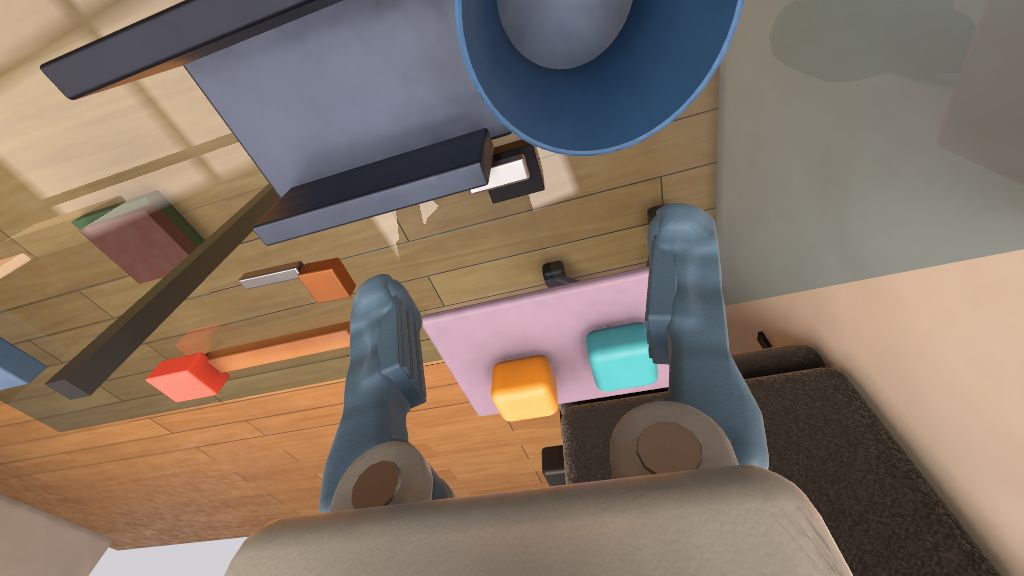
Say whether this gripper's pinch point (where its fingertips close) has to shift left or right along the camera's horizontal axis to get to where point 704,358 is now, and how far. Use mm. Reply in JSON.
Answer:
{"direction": "right", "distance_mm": 31}

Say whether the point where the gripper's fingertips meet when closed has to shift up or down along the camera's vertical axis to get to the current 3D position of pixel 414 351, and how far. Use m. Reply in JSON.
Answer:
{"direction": "down", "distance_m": 0.023}

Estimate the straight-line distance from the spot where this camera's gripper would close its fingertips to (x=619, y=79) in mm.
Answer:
131

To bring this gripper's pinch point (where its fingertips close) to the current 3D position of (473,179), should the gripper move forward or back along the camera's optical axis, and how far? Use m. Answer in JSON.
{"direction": "forward", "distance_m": 0.097}

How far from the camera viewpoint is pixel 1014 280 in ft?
1.23

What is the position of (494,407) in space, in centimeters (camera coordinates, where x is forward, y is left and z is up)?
(46.9, 2.1, -14.1)

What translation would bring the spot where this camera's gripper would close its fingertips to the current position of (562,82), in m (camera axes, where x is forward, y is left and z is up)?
(0.100, -0.024, 0.109)

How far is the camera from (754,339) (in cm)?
106.6

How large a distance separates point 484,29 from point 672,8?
0.265 ft

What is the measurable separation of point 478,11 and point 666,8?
0.277 feet

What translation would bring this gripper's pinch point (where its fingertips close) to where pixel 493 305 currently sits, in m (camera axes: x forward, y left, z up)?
(0.245, 0.021, -0.022)

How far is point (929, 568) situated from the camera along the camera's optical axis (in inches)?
18.40

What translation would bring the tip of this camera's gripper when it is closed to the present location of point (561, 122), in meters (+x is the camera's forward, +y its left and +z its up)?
(0.052, -0.018, 0.067)

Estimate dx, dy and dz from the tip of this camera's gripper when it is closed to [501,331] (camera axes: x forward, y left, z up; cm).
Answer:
(26.4, 1.4, -4.8)

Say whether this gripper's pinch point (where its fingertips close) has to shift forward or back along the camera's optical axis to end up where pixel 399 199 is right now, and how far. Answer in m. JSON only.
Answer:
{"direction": "forward", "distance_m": 0.106}

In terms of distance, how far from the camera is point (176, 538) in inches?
115.33

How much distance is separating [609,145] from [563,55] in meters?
0.12

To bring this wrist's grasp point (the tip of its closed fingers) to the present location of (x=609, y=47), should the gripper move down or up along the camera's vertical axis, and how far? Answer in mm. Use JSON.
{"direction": "up", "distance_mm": 135}

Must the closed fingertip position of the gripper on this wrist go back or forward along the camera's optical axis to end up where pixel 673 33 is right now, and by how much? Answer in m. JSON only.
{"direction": "forward", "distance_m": 0.044}

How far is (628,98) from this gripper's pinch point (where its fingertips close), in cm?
10.6
